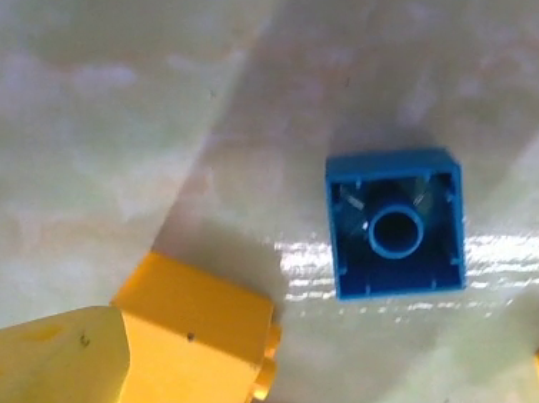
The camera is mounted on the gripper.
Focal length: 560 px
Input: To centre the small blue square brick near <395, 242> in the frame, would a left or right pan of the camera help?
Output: right
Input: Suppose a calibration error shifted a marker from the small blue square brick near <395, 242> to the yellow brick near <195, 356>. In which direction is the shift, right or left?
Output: left
